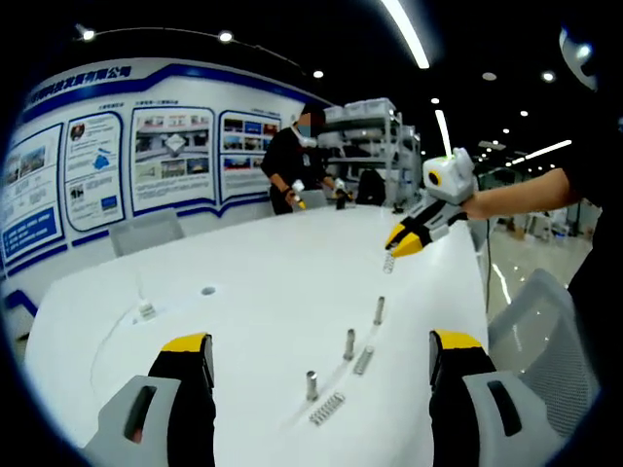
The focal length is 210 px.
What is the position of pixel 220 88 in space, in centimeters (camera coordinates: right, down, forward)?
(-111.7, -174.6, 171.3)

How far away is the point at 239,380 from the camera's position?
0.746 feet

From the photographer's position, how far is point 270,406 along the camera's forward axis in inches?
7.62

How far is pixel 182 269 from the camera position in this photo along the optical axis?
1.830 ft

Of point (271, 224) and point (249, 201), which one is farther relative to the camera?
point (249, 201)

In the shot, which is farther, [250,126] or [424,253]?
[250,126]

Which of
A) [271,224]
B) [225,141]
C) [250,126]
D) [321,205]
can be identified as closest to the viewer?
[271,224]

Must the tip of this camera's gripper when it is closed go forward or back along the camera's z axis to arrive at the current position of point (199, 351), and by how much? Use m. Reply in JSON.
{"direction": "back", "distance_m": 0.040}

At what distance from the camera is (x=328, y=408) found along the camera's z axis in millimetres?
194

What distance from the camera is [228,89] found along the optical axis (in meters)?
1.797

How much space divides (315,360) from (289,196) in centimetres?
121.6

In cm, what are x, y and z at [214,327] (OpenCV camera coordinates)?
(-19.5, 16.9, 33.3)

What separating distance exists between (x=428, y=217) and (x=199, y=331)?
0.462 m

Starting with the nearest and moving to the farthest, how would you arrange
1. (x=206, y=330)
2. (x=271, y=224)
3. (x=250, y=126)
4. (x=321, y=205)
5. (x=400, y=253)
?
(x=400, y=253)
(x=206, y=330)
(x=271, y=224)
(x=321, y=205)
(x=250, y=126)

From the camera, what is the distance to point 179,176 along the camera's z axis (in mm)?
1681

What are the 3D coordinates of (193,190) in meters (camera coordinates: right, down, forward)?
(-1.302, -0.512, 1.845)

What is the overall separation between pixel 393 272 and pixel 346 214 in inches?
35.61

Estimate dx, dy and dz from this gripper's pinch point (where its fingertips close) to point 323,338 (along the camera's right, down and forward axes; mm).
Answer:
(8, 113, 210)

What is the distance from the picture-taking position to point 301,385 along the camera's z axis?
230mm

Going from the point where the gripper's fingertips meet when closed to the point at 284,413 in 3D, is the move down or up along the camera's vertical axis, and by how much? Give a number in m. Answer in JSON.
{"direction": "down", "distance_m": 0.158}

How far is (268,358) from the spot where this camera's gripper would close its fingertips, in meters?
0.222

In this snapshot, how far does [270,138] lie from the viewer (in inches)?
97.74

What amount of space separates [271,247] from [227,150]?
1873mm

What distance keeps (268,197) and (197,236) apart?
6.060ft

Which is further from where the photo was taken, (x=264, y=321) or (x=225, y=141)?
(x=225, y=141)

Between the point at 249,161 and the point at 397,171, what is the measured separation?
1.959 metres

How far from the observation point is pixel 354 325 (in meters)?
0.356
